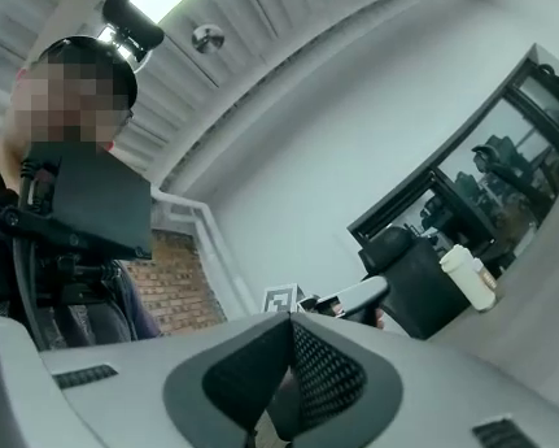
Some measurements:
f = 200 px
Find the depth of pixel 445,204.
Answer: The camera sees pixel 445,204 at a depth of 1.37 metres.
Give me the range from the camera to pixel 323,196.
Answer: Pixel 323,196 is at a depth of 1.54 metres.
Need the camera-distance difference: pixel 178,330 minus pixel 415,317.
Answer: The depth gap between pixel 415,317 and the farther pixel 178,330 is 0.43 metres.
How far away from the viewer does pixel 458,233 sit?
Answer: The picture puts pixel 458,233 at a depth of 1.27 metres.
